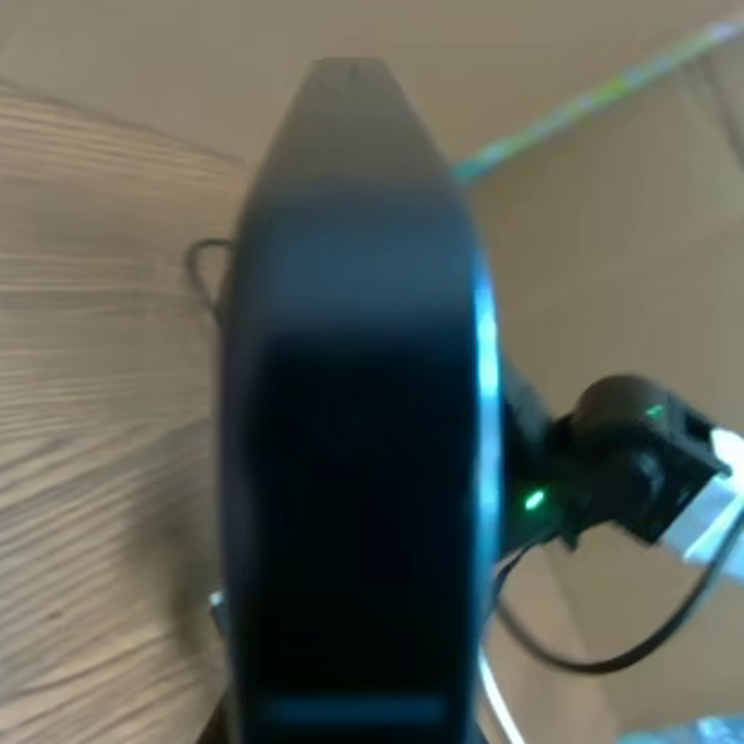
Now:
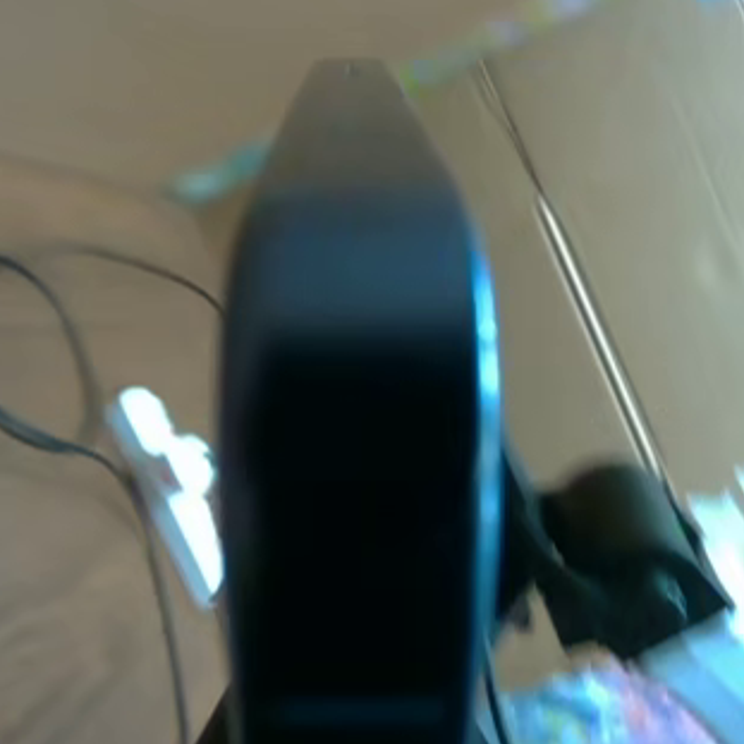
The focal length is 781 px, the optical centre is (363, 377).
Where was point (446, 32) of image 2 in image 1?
[663, 37]
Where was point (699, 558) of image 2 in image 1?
moved
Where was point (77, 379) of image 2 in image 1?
hidden
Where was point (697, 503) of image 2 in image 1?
out of view
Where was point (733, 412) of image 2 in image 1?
out of view
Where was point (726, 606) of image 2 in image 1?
moved
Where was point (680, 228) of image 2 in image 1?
out of view
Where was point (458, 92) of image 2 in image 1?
[672, 97]
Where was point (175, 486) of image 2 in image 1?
hidden
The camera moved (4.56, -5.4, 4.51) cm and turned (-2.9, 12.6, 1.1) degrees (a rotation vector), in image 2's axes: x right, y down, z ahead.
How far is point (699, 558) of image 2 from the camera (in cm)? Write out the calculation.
Match in image 1: it moved, so can't triangulate
Depth by eye ≈ 34.4 cm
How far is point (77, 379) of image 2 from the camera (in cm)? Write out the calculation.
Match in image 1: hidden, so can't triangulate
Depth by eye ≈ 69.1 cm
